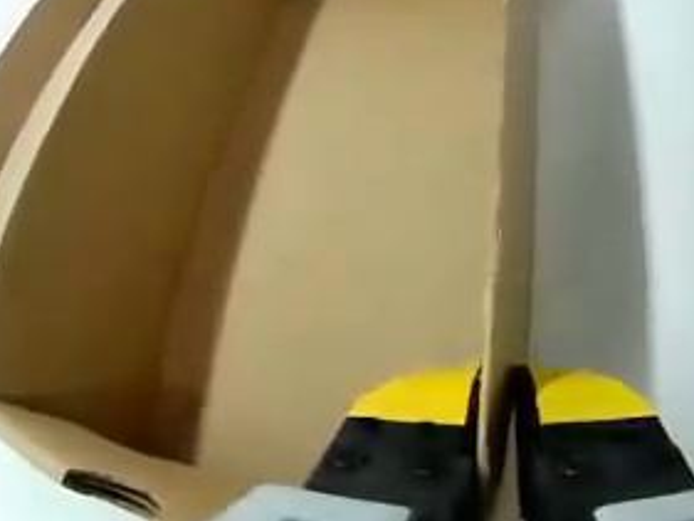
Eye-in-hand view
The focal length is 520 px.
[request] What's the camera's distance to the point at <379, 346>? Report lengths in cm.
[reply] 18.1
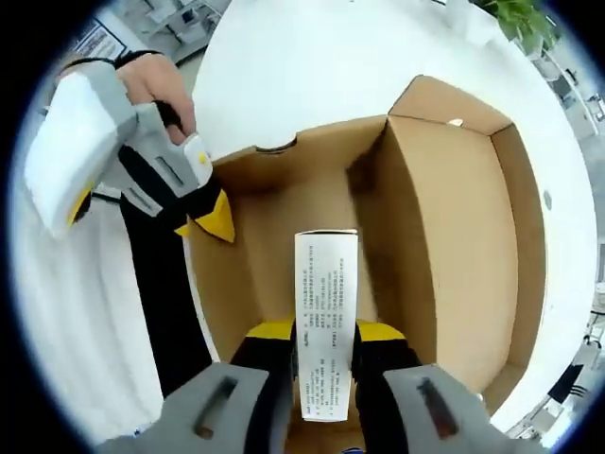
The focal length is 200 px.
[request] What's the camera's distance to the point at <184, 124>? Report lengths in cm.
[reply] 9.3
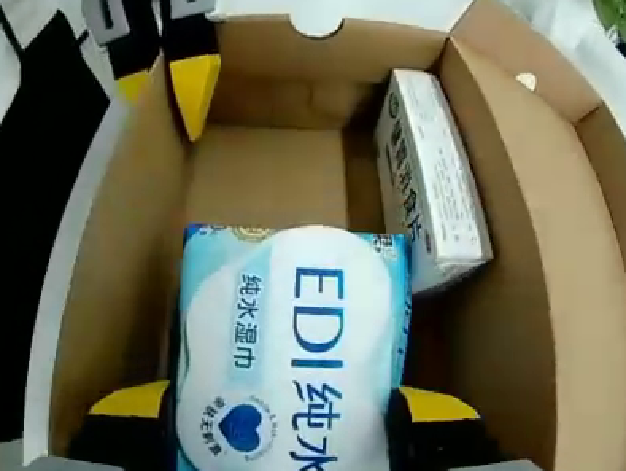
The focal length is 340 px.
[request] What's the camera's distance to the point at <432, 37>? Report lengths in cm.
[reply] 16.0
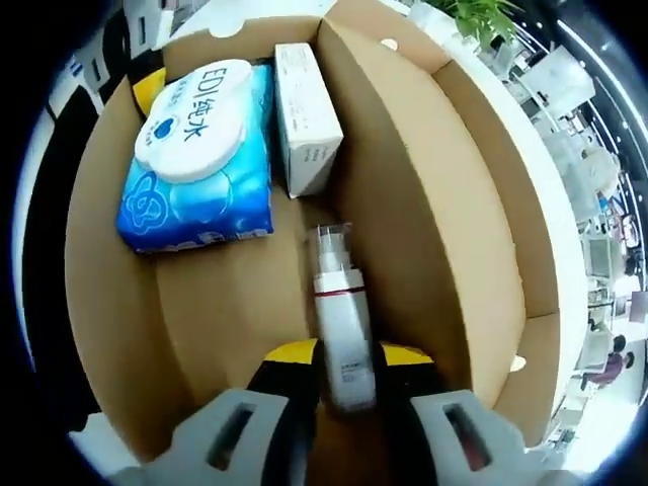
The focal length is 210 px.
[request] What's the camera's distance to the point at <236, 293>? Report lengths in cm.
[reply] 12.8
